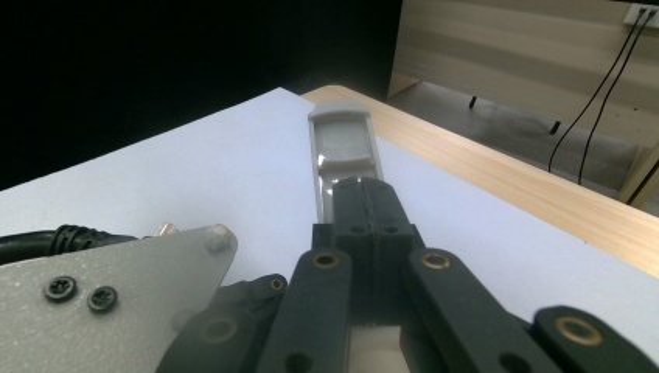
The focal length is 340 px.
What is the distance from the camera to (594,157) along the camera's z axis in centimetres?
141.3

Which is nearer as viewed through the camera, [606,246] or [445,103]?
[606,246]

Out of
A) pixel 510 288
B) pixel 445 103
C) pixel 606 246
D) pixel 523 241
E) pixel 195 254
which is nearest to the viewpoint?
pixel 195 254

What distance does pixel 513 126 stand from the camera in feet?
5.345

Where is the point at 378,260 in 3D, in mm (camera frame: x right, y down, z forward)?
(12, 18, 84)

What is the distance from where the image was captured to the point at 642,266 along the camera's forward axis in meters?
0.263

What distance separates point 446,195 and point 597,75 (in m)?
1.116

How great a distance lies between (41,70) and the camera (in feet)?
1.651

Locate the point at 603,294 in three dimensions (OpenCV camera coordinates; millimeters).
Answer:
(180, 71, 220)

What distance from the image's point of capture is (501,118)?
1.691 metres

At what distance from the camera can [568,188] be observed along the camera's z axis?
333 millimetres

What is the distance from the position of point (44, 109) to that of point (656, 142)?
1.569 m

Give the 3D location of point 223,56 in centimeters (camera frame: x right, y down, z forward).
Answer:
(-22.6, -27.6, 71.8)

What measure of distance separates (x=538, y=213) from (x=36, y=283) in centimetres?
35.1

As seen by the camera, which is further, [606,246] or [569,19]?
[569,19]

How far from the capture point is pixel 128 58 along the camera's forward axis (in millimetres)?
585

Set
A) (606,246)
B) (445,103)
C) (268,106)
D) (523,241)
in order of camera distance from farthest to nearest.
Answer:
1. (445,103)
2. (268,106)
3. (606,246)
4. (523,241)

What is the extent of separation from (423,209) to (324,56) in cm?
77.0

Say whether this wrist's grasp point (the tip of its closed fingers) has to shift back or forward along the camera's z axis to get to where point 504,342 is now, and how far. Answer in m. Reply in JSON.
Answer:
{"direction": "back", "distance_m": 0.065}

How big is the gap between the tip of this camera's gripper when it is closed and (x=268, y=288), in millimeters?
44

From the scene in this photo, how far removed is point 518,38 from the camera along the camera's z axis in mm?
1150

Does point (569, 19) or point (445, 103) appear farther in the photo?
point (445, 103)

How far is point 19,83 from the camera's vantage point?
49.2 cm

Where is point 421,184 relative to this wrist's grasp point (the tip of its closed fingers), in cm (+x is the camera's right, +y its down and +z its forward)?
(7.7, -0.8, 19.8)

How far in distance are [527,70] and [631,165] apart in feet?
1.927

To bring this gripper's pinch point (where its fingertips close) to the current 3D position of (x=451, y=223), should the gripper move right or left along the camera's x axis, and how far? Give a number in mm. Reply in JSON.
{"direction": "right", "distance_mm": 90}

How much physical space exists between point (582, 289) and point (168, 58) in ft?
2.291
